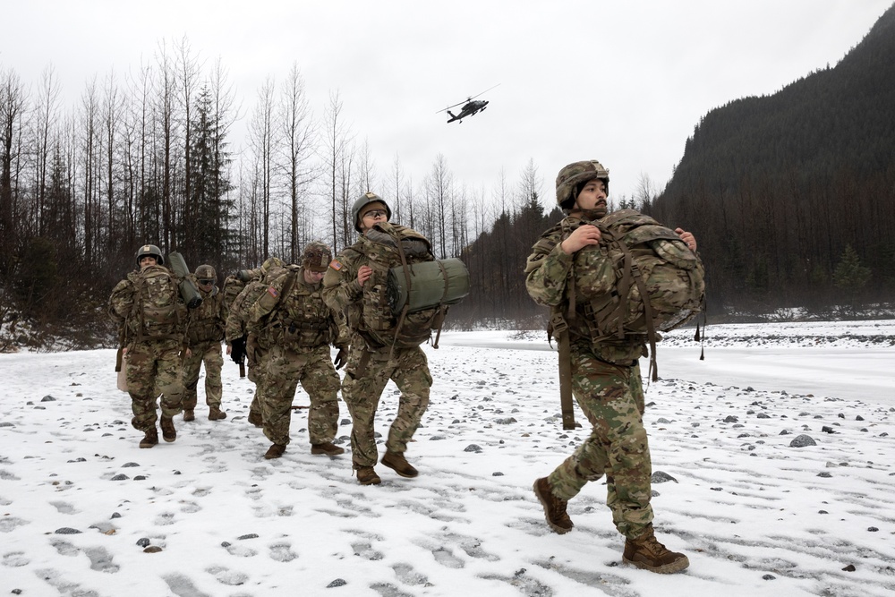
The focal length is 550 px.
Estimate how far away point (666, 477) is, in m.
4.449
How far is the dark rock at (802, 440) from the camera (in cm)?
560.9
